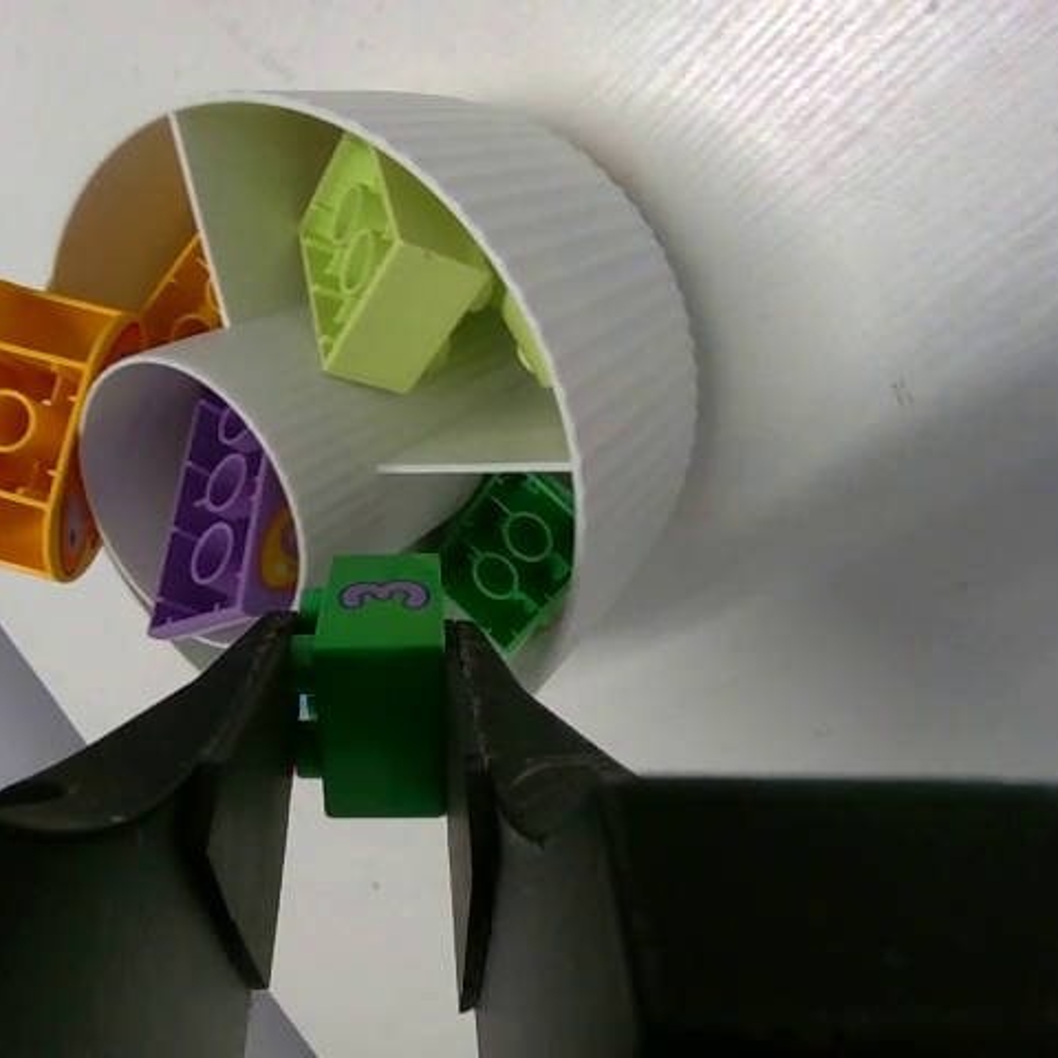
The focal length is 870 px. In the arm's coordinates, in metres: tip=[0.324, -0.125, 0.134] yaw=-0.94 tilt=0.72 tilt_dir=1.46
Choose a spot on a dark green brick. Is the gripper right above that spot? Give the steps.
Dark green brick: at (378, 739)
Spot straight below the gripper: (556, 500)
Error right in the image ≈ 0.033 m (measured parallel to the ground, though from here the point appears left of the landing spot)
Error up in the image ≈ 0.019 m (measured parallel to the ground, though from here the point appears below the landing spot)
Image right, in the arm's axes = (cos(yaw), sin(yaw)) = (cos(-0.94), sin(-0.94)) = (0.590, -0.808)
Image up, in the arm's axes = (-sin(yaw), cos(yaw)) = (0.808, 0.590)
Move = error right × image right + error up × image up = 0.033 × (0.590, -0.808) + 0.019 × (0.808, 0.590) = (0.035, -0.015) m
Goal = tip + move = (0.324, -0.125) + (0.035, -0.015) = (0.359, -0.140) m
Length of the move = √(0.035² + (-0.015)²) = 0.038 m
Lined up (within 0.02 m)? 0.038 ≥ 0.02, so no
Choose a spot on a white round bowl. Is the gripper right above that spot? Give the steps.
White round bowl: at (598, 287)
Spot straight below the gripper: (556, 500)
Error right in the image ≈ 0.017 m
Error up in the image ≈ 0.053 m
Image right, in the arm's axes = (cos(yaw), sin(yaw)) = (cos(-0.94), sin(-0.94)) = (0.590, -0.808)
Image up, in the arm's axes = (-sin(yaw), cos(yaw)) = (0.808, 0.590)
Move = error right × image right + error up × image up = 0.017 × (0.590, -0.808) + 0.053 × (0.808, 0.590) = (0.053, 0.018) m
Goal = tip + move = (0.324, -0.125) + (0.053, 0.018) = (0.377, -0.107) m
Length of the move = √(0.053² + 0.018²) = 0.056 m
Lined up (within 0.02 m)? 0.056 ≥ 0.02, so no
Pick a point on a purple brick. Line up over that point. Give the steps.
Purple brick: at (217, 519)
Spot straight below the gripper: (556, 500)
Error right in the image ≈ -0.051 m
Error up in the image ≈ 0.004 m
Image right, in the arm's axes = (cos(yaw), sin(yaw)) = (cos(-0.94), sin(-0.94)) = (0.590, -0.808)
Image up, in the arm's axes = (-sin(yaw), cos(yaw)) = (0.808, 0.590)
Move = error right × image right + error up × image up = -0.051 × (0.590, -0.808) + 0.004 × (0.808, 0.590) = (-0.027, 0.044) m
Goal = tip + move = (0.324, -0.125) + (-0.027, 0.044) = (0.297, -0.081) m
Length of the move = √((-0.027)² + 0.044²) = 0.052 m
Lined up before the move (within 0.02 m)? 0.052 ≥ 0.02, so no
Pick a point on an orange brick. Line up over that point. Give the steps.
Orange brick: at (3, 433)
Spot straight below the gripper: (556, 500)
Error right in the image ≈ -0.091 m
Error up in the image ≈ 0.022 m
Image right, in the arm's axes = (cos(yaw), sin(yaw)) = (cos(-0.94), sin(-0.94)) = (0.590, -0.808)
Image up, in the arm's axes = (-sin(yaw), cos(yaw)) = (0.808, 0.590)
Move = error right × image right + error up × image up = -0.091 × (0.590, -0.808) + 0.022 × (0.808, 0.590) = (-0.036, 0.087) m
Goal = tip + move = (0.324, -0.125) + (-0.036, 0.087) = (0.288, -0.038) m
Length of the move = √((-0.036)² + 0.087²) = 0.094 m
Lined up before the move (within 0.02 m)? 0.094 ≥ 0.02, so no
